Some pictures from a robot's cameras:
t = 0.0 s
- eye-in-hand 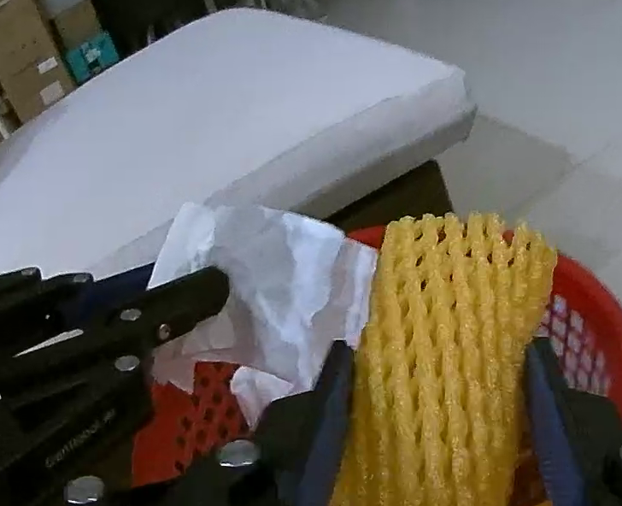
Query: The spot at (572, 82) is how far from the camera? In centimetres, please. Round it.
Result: 118 centimetres
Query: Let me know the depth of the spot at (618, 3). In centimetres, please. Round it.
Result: 146 centimetres
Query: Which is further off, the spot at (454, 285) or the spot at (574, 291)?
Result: the spot at (574, 291)
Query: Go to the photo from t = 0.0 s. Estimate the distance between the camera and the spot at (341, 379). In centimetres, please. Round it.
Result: 11 centimetres
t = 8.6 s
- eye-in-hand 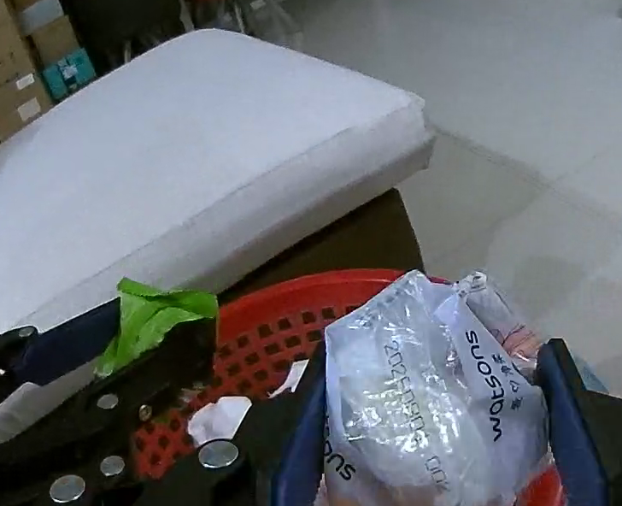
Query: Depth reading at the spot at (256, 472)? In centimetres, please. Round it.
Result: 8 centimetres
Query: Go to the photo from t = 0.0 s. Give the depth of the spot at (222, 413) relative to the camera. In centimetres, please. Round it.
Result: 26 centimetres
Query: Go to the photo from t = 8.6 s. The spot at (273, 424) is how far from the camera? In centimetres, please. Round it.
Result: 9 centimetres
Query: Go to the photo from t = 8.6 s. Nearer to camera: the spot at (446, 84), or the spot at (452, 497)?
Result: the spot at (452, 497)
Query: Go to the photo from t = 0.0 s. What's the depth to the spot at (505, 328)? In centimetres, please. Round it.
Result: 12 centimetres
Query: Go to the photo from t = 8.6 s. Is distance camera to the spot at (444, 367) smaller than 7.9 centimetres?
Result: nope
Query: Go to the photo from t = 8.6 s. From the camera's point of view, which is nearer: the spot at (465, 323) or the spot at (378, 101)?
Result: the spot at (465, 323)
